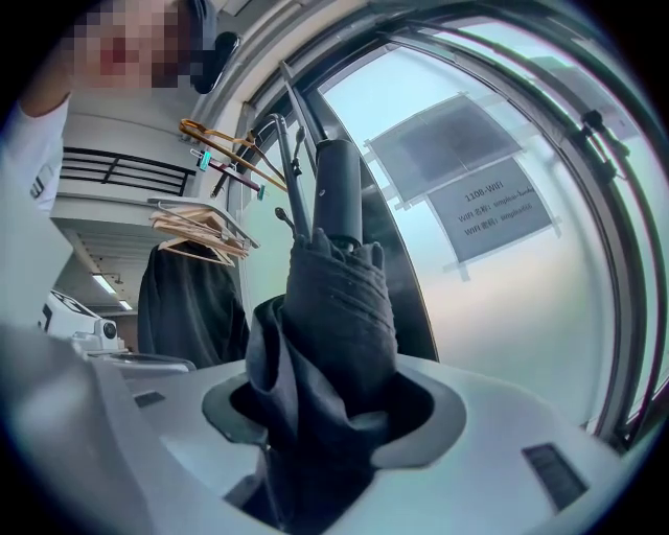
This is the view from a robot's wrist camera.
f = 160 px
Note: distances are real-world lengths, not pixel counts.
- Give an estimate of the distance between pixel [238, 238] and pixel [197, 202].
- about 20.6 centimetres
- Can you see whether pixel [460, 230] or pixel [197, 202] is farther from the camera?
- pixel [197, 202]
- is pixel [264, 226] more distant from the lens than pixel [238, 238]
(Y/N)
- Y
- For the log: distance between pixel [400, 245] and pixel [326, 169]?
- about 36.6 centimetres
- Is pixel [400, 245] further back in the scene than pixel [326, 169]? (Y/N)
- Y
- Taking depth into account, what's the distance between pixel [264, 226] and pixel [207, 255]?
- about 36.9 centimetres
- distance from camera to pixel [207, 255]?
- about 62.2 centimetres
